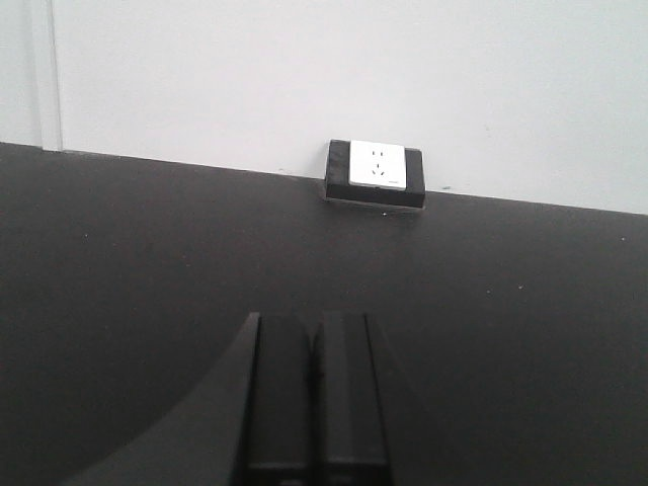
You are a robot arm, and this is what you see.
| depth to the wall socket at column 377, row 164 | 75.4 cm. |
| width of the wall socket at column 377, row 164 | 8.6 cm. |
